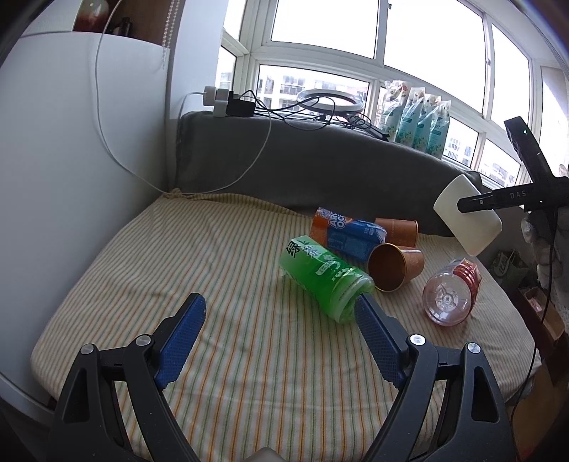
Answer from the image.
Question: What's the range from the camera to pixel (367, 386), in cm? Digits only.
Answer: 16.9

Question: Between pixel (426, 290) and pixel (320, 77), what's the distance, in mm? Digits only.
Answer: 1217

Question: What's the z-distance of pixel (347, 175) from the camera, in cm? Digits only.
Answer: 47.1

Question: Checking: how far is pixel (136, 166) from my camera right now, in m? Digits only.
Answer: 0.389

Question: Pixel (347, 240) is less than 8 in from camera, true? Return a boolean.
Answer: false

